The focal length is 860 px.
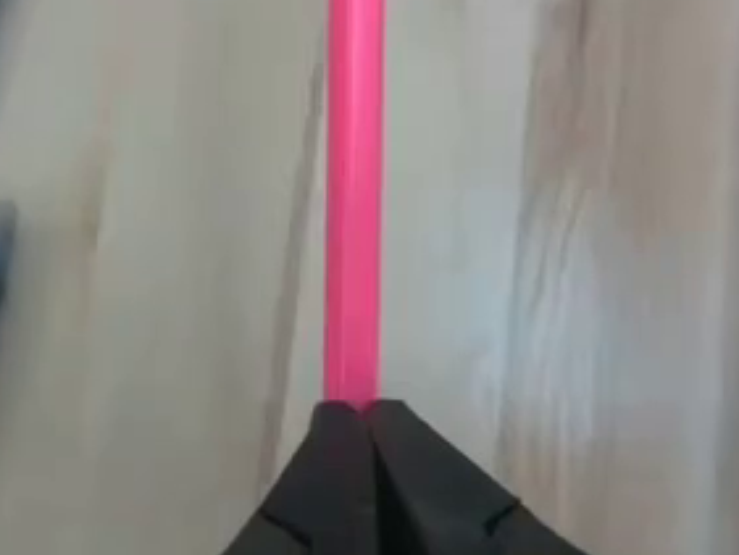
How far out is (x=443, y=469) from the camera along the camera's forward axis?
8.5 centimetres

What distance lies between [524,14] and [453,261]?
57 millimetres

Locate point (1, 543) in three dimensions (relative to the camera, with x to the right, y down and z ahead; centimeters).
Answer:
(-7.5, 5.4, 16.5)

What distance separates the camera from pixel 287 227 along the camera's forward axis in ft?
0.593

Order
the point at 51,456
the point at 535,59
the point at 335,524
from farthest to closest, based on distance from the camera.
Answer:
1. the point at 535,59
2. the point at 51,456
3. the point at 335,524

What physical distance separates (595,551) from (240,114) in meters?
0.116

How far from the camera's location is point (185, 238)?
7.01 inches

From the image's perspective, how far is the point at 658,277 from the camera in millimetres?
186

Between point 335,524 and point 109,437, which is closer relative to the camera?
point 335,524

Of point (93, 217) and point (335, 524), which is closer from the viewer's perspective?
point (335, 524)

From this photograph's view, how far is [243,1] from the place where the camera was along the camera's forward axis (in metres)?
0.187

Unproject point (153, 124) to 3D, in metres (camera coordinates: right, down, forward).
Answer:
(-0.047, -0.033, 0.181)

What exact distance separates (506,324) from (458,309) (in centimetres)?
1.0

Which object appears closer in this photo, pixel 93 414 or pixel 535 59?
pixel 93 414

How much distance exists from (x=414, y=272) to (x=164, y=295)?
0.053 metres

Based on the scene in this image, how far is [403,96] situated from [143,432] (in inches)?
3.55

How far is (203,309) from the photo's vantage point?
0.579 feet

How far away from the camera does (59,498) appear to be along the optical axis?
16.8cm

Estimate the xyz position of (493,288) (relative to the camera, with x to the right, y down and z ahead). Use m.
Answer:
(0.025, 0.002, 0.183)

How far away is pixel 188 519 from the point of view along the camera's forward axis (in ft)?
0.558

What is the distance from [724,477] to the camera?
0.182 metres

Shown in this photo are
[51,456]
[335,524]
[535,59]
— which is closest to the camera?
[335,524]

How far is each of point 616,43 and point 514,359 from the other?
0.238ft
